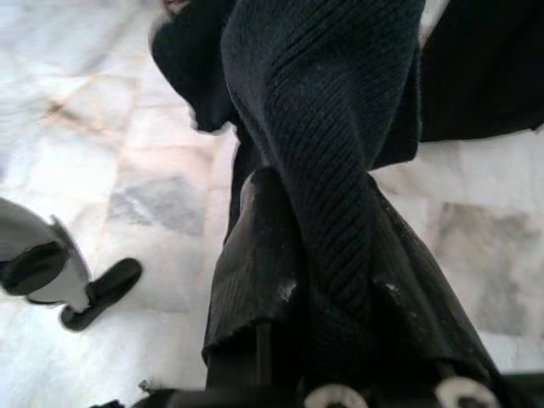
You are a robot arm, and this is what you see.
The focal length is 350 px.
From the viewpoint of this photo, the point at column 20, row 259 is 40.1 centimetres away.
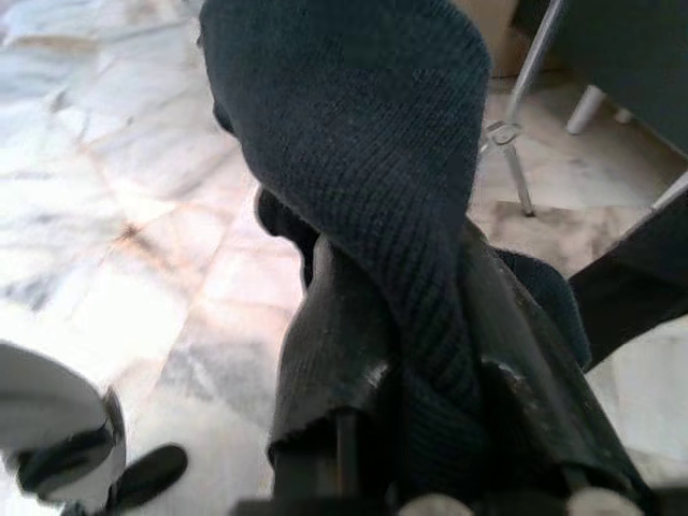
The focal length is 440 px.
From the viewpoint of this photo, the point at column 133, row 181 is 110.5 centimetres away.
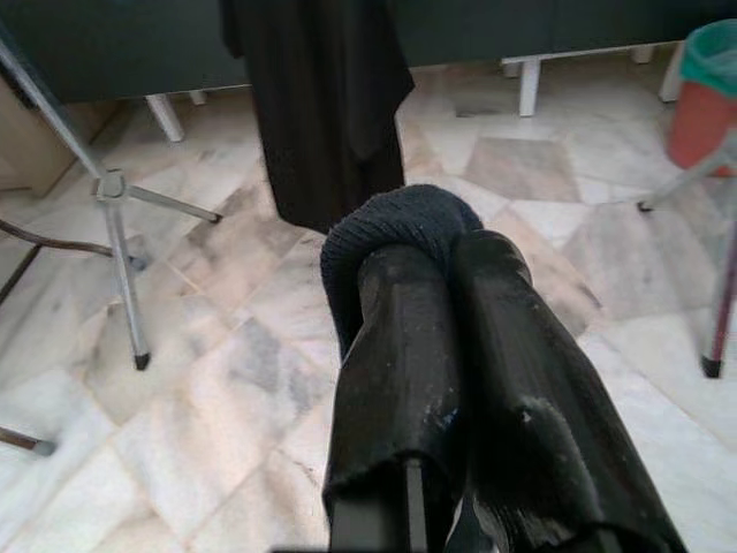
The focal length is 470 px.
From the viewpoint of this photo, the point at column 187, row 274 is 110.2 centimetres away.
